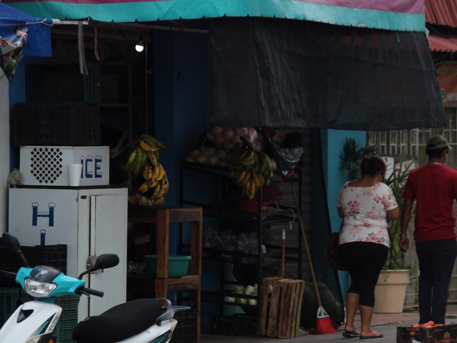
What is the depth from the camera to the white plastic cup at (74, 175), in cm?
1721.8
